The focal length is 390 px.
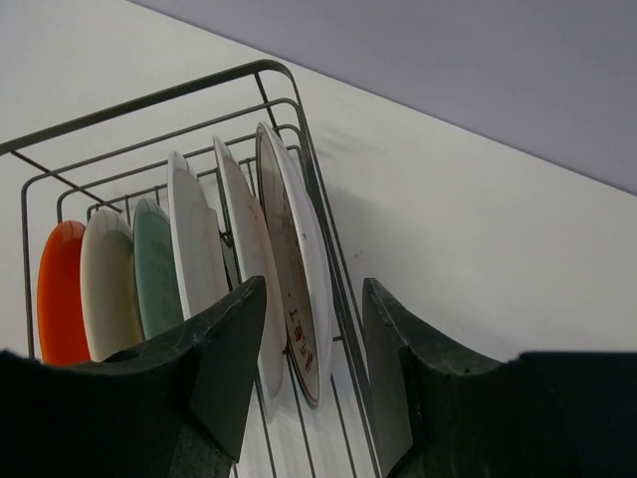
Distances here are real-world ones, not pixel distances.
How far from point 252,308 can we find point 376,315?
0.135 feet

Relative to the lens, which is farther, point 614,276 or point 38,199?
point 38,199

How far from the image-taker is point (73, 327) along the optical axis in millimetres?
215

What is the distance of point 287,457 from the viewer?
0.31 m

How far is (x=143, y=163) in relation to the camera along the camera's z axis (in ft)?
1.27

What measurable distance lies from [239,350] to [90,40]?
47.6cm

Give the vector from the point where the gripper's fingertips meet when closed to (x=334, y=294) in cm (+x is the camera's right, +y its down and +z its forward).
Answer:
(1.2, 2.9, 17.8)

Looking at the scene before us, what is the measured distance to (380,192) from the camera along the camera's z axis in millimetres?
345

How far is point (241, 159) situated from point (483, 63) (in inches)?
8.70

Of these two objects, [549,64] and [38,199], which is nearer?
[549,64]

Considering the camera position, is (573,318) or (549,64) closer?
(549,64)

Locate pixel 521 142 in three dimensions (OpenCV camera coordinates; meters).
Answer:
(0.164, -0.079, 0.329)

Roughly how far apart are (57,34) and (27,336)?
0.34m

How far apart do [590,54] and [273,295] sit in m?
0.23

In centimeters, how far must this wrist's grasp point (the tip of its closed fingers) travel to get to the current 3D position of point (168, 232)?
13.6

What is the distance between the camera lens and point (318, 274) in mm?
169

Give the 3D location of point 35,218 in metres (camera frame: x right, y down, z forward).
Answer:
(-0.297, -0.018, 0.393)

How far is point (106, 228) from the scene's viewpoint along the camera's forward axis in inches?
9.57

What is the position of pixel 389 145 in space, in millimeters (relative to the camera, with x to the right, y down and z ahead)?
(56, -81, 353)

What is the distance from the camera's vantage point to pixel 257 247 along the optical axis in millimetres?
191

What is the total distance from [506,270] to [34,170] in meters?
0.47

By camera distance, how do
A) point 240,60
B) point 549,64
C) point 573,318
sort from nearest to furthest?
point 549,64 → point 573,318 → point 240,60

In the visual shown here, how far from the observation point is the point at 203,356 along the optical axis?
0.08 meters

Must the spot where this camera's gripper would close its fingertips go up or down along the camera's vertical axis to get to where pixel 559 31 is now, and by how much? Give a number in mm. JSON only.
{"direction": "up", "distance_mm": 139}

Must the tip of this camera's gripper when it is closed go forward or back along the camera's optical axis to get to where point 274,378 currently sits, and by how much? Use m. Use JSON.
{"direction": "forward", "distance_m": 0.039}

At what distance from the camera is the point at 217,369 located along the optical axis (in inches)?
3.38

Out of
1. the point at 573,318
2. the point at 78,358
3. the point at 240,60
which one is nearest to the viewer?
the point at 78,358
